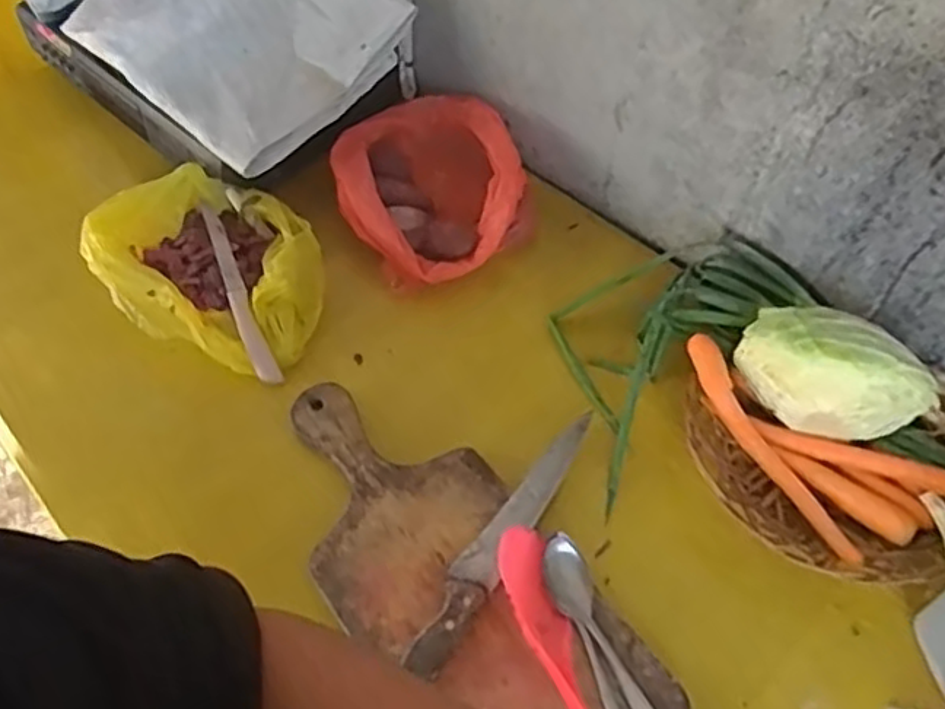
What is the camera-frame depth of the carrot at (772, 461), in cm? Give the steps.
Edge pixels: (692, 335), (852, 568)
Physical size across the line of sight ≈ 23.5 cm
Size in the image = √((852 - 692)² + (568 - 335)²) = 283 px
Focal length ≈ 840 px
Distance = focal length × physical size / size in the image = 840 × 23.5 / 283 = 69.8 cm
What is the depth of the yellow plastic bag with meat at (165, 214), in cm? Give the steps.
Edge pixels: (86, 215), (321, 317)
Physical size across the line of sight ≈ 25.6 cm
Size in the image = √((321 - 86)² + (317 - 215)²) = 256 px
Distance = focal length × physical size / size in the image = 840 × 25.6 / 256 = 84.0 cm
